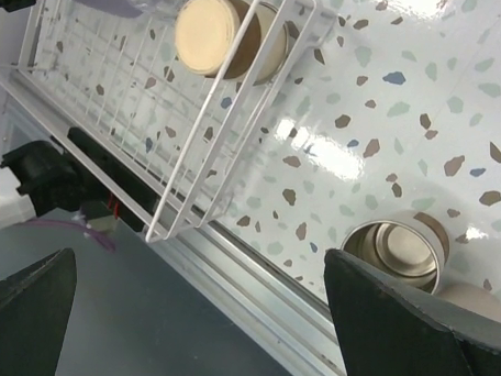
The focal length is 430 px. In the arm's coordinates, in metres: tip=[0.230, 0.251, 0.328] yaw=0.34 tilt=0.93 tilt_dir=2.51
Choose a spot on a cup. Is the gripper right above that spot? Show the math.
Cup: at (408, 245)
Going straight down, the gripper lands at: (410, 186)
Error right in the image ≈ 0.002 m
Error up in the image ≈ -0.058 m
Image right, in the arm's axes = (cos(yaw), sin(yaw)) = (cos(0.34), sin(0.34)) = (0.943, 0.333)
Image up, in the arm's axes = (-sin(yaw), cos(yaw)) = (-0.333, 0.943)
Move = error right × image right + error up × image up = 0.002 × (0.943, 0.333) + (-0.058) × (-0.333, 0.943) = (0.021, -0.054) m
Goal = tip + move = (0.230, 0.251) + (0.021, -0.054) = (0.251, 0.197) m
Distance to move = √(0.021² + (-0.054)²) = 0.058 m
Lined up (within 0.02 m)? 0.058 ≥ 0.02, so no
